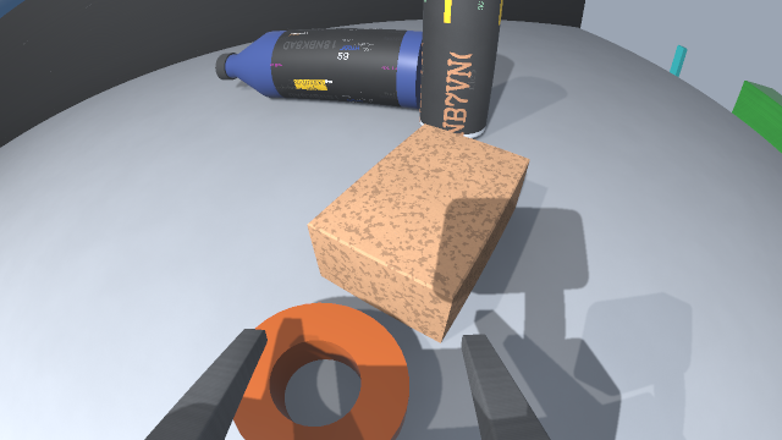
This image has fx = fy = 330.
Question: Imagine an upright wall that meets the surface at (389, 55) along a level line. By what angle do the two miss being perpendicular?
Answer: 54°

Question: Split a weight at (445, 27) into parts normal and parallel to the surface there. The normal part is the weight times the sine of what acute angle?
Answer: 0°

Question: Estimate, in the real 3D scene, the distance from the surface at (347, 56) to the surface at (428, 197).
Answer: 0.164 meters

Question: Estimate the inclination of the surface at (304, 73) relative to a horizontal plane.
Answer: 86°

